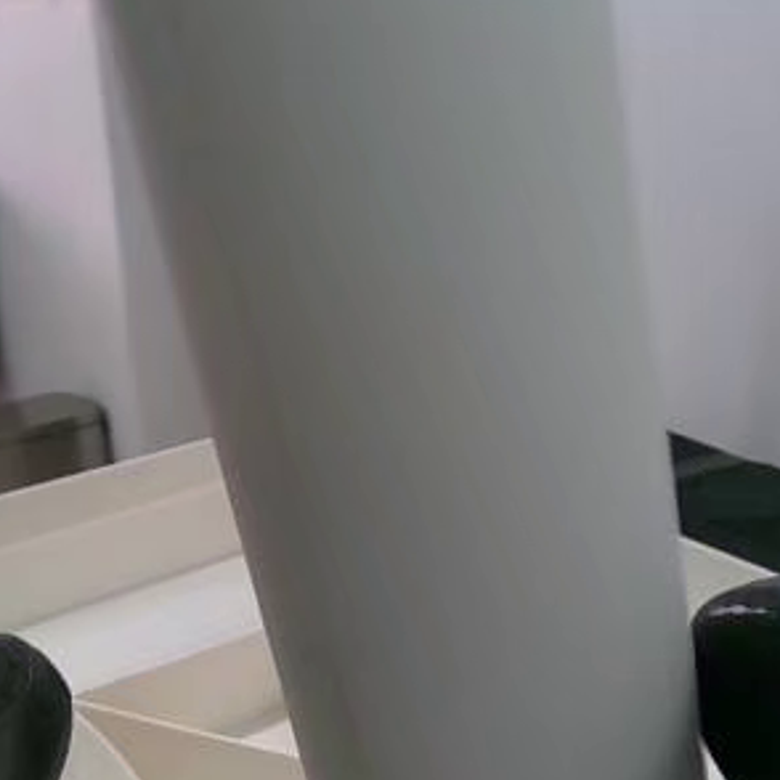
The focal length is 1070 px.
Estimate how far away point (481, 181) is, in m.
0.065
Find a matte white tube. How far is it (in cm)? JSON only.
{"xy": [380, 126], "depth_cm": 6.3}
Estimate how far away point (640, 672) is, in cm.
7.8
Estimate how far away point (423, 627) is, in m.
0.075
